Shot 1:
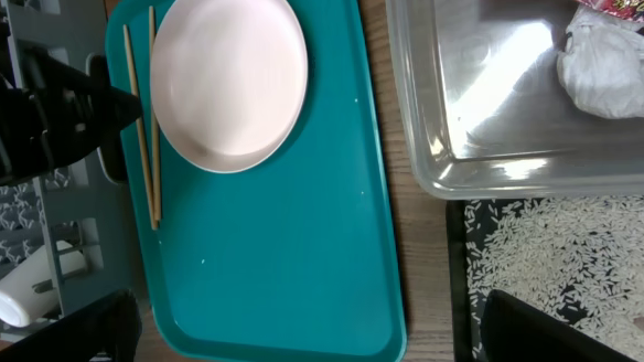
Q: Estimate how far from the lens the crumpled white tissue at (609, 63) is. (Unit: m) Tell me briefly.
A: That's 0.21 meters.
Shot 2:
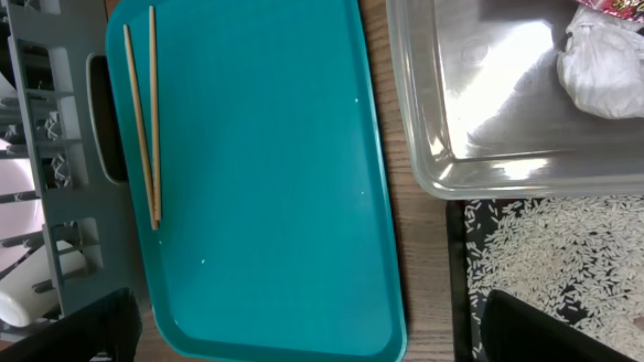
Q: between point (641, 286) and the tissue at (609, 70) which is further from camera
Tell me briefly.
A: Point (641, 286), by depth.
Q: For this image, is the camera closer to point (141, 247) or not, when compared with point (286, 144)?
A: No.
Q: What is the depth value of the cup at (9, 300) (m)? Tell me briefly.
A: Depth: 0.38 meters.
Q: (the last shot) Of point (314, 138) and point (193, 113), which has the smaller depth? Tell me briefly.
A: Pretty sure it's point (314, 138).
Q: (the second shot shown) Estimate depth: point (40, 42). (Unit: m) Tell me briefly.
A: Roughly 0.35 meters.
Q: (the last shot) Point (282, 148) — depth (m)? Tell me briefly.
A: Somewhere near 0.34 meters.
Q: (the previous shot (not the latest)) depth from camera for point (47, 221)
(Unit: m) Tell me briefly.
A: It's about 0.35 meters away.
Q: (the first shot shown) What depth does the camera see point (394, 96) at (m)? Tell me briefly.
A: It's 0.29 meters away.
